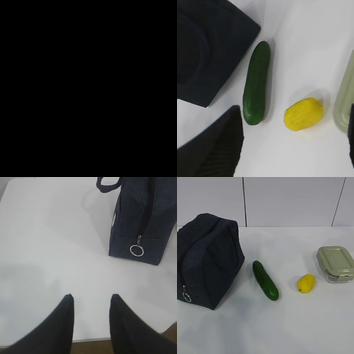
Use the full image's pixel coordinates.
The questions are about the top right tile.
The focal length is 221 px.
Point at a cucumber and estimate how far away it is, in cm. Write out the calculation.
Location: (257, 83)
Edge pixels: (252, 125), (260, 42)
Size in the image = sqrt((260 - 252)^2 + (125 - 42)^2) = 83 px
True size: about 17.3 cm
Distance = focal length * true size / size in the image = 221 * 17.3 / 83 = 46.1 cm
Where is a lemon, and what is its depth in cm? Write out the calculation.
Location: (303, 114)
Edge pixels: (284, 120), (323, 107)
Size in the image = sqrt((323 - 284)^2 + (120 - 107)^2) = 41 px
True size: about 6.6 cm
Distance = focal length * true size / size in the image = 221 * 6.6 / 41 = 35.6 cm
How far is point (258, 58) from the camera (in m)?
0.451
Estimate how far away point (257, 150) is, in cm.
41.8
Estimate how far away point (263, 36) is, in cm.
50.7
